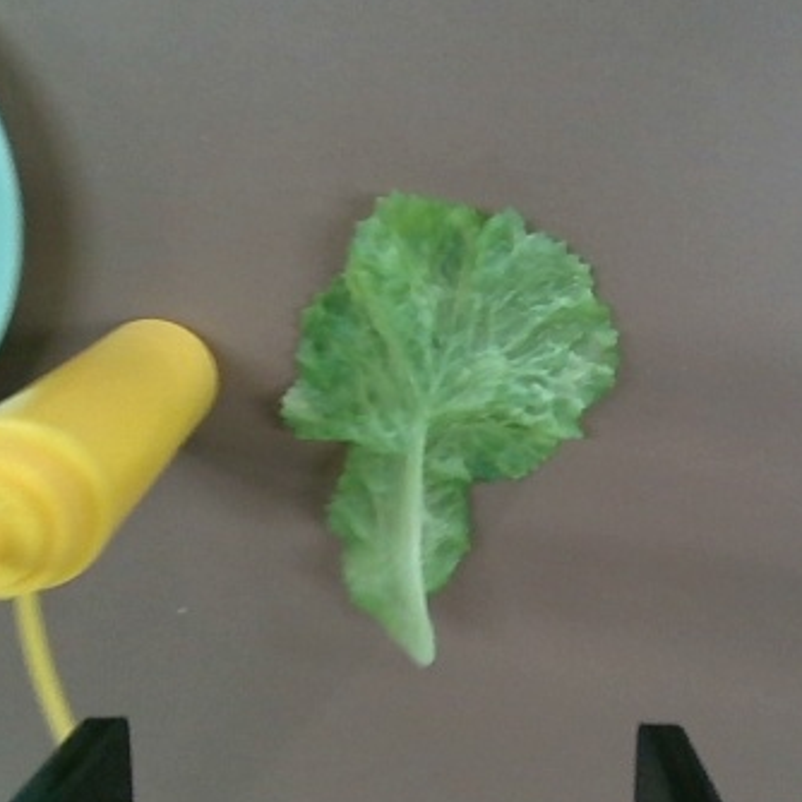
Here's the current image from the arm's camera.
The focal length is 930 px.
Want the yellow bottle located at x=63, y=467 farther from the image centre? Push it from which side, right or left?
right
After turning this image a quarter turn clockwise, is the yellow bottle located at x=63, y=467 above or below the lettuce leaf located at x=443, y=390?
above
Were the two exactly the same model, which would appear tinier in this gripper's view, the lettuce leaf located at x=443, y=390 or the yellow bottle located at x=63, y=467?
the lettuce leaf
